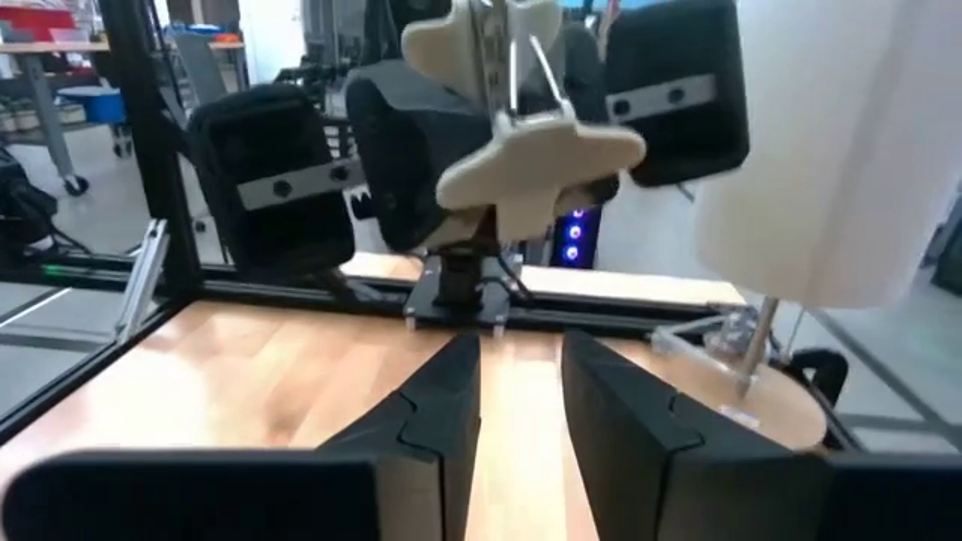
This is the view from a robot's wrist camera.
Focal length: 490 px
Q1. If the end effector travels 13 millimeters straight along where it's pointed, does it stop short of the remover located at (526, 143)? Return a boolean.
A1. true

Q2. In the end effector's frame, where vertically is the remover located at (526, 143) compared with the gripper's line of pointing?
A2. 43 millimeters up

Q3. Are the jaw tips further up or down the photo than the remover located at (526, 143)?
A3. down

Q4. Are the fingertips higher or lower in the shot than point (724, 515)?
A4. higher

